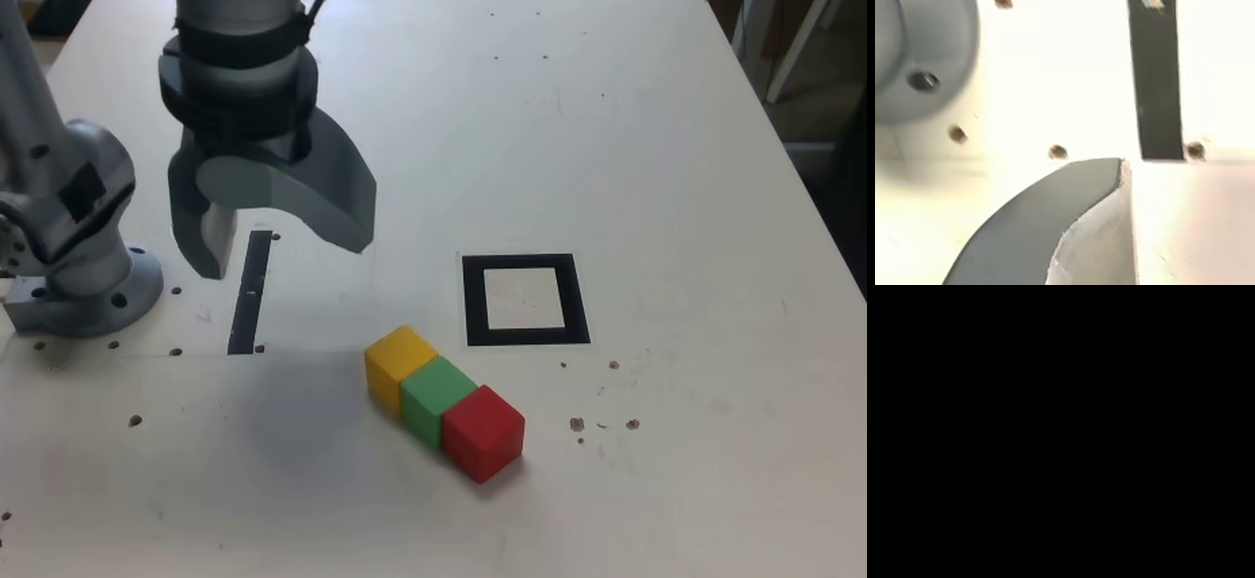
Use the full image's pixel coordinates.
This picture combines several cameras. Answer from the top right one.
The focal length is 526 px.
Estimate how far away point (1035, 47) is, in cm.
22.6
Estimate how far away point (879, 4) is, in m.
0.199
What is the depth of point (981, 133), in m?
0.253
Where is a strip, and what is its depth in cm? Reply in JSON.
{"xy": [1150, 23], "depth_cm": 21.1}
